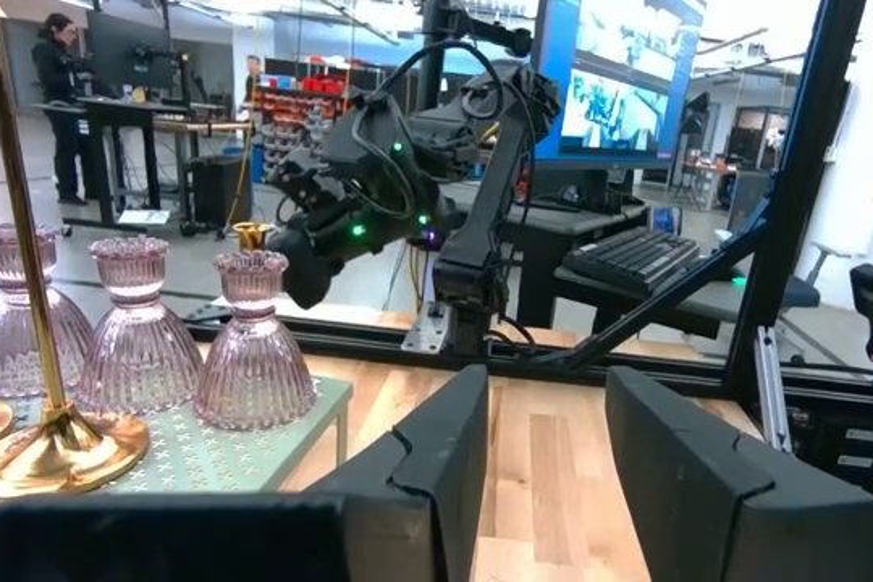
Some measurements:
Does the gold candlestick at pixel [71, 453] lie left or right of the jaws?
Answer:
left
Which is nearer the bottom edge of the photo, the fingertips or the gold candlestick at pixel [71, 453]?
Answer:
the gold candlestick at pixel [71, 453]
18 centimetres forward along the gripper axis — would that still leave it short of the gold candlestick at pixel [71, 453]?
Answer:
nope
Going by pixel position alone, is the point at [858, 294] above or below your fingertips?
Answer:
above
